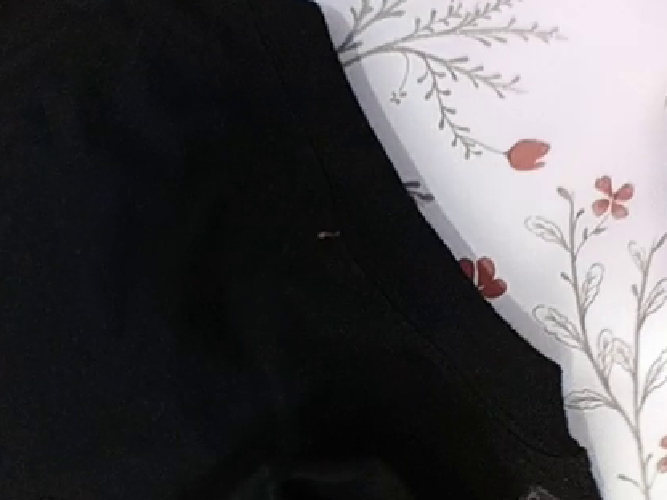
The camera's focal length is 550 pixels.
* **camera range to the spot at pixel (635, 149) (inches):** 5.2
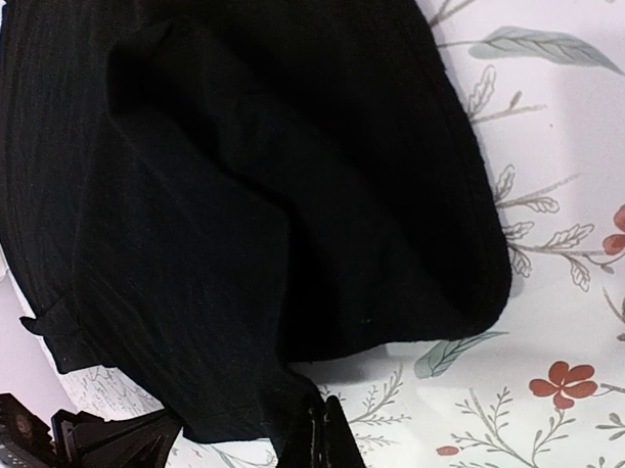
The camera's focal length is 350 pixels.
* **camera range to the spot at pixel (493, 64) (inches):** 2.5
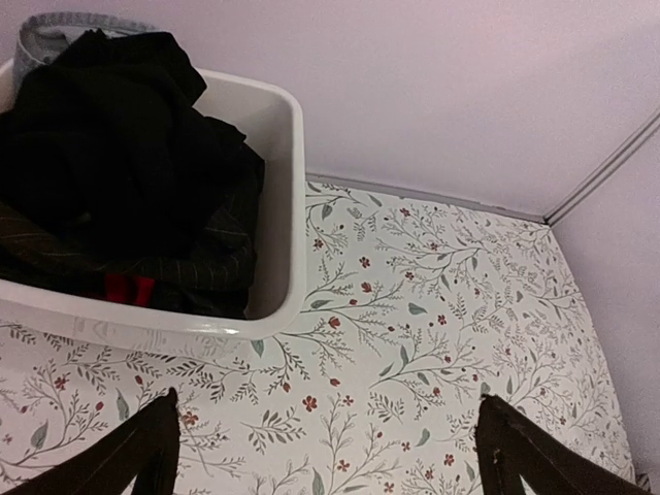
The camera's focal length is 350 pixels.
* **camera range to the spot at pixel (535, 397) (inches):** 18.4
